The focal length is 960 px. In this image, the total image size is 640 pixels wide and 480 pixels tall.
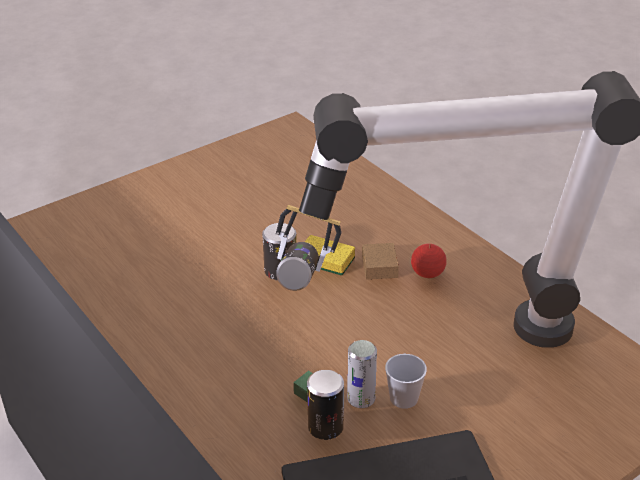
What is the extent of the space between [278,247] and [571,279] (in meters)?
0.612

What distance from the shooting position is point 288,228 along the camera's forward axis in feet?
5.969

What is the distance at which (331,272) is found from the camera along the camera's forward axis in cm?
214.2

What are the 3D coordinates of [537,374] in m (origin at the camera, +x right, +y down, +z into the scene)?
(0.427, 0.264, 1.887)

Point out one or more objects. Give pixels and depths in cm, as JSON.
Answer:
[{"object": "can", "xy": [362, 373], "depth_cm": 175.9}, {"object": "box", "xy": [380, 261], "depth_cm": 212.1}]

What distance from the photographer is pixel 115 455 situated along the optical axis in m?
1.719

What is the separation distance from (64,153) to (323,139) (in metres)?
2.280

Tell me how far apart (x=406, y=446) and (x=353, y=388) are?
0.480 ft

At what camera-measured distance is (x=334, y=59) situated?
4385mm

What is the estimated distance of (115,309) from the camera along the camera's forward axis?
6.734 ft

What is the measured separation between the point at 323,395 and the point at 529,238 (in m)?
1.785

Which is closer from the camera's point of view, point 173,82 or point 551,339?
point 551,339

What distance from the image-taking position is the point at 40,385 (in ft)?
6.755

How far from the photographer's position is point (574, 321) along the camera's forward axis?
6.434 ft

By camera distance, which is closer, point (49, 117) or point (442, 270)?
point (442, 270)

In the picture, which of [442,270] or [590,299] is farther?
[590,299]

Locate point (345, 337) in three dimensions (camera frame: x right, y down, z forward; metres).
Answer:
(0.052, 0.201, 1.976)

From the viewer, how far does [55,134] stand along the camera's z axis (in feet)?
12.725
